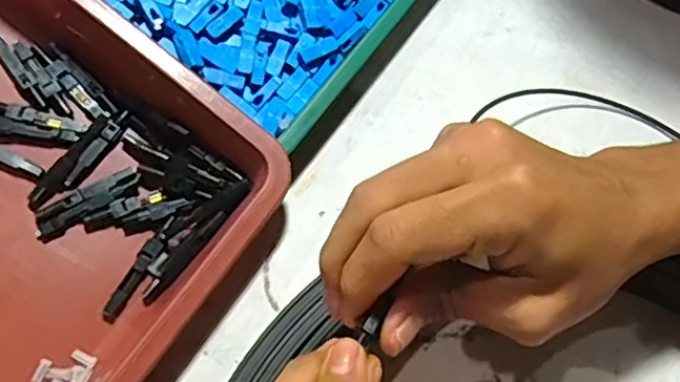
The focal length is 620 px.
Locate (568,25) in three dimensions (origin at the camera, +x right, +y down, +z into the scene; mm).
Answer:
(154, -111, 396)

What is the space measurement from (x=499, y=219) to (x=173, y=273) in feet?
0.652

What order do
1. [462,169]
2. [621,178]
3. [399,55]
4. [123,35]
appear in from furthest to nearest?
[399,55], [123,35], [621,178], [462,169]

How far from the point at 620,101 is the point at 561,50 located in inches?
2.05

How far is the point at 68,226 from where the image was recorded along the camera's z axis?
1.098 ft

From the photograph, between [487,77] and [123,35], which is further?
[487,77]

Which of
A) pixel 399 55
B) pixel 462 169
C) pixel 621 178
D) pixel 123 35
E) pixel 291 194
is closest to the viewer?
pixel 462 169

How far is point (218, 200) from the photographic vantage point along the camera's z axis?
34.6 cm

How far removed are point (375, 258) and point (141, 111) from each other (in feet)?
0.664

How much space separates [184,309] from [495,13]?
0.271 metres

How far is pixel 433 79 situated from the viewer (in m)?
0.391

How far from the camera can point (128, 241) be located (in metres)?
0.344

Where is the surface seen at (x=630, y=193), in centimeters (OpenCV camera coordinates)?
(11.2, 0.1, 23.2)

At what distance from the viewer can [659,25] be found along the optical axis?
1.281ft

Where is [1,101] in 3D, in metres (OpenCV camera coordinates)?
(-0.179, -0.049, 0.341)

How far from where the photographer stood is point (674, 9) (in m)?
0.389

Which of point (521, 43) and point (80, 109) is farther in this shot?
point (521, 43)

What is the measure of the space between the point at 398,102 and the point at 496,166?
0.614ft

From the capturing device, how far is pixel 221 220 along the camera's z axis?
1.119ft

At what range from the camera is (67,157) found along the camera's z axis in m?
0.343

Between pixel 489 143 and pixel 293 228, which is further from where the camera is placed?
pixel 293 228

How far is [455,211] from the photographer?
0.197m

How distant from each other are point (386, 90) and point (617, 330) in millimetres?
190
